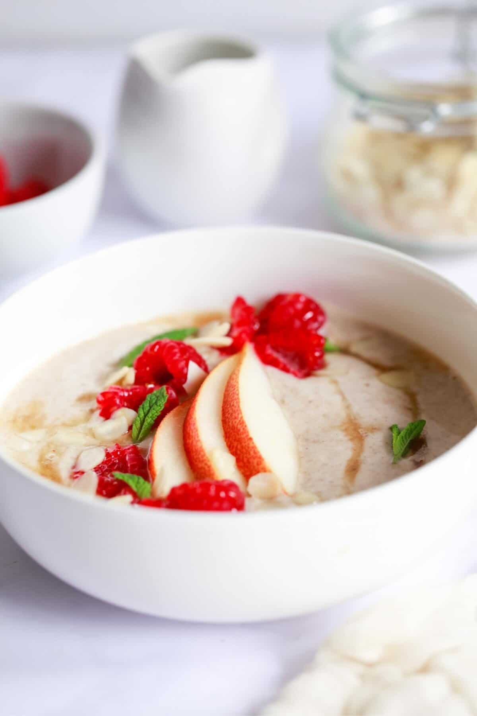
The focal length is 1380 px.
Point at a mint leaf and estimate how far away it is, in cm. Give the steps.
Position in the image: (159, 337)
Edges: (119, 361), (196, 328)
Size in pixels = √((196 - 119)² + (361 - 328)²) = 84 px
True size ≈ 2.9 cm
Depth = focal length × true size / size in pixels = 1380 × 2.9 / 84 = 47.6 cm
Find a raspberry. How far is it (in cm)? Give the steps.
Position in the image: (132, 399)
Edges: (95, 400), (177, 397)
Size in pixels = √((177 - 95)² + (400 - 397)²) = 82 px
True size ≈ 2.6 cm
Depth = focal length × true size / size in pixels = 1380 × 2.6 / 82 = 43.8 cm
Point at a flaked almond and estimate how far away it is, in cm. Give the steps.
Position in the image: (210, 341)
Edges: (184, 341), (231, 341)
Size in pixels = 231 - 184 = 47 px
True size ≈ 1.6 cm
Depth = focal length × true size / size in pixels = 1380 × 1.6 / 47 = 47.0 cm
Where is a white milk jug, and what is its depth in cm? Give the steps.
Position in the image: (199, 128)
Edges: (190, 32), (207, 222)
Size in pixels = √((207 - 190)² + (222 - 32)²) = 191 px
True size ≈ 8.0 cm
Depth = focal length × true size / size in pixels = 1380 × 8.0 / 191 = 57.8 cm
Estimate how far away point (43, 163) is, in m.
0.614
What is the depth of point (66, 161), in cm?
60.2
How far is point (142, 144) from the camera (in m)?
0.580
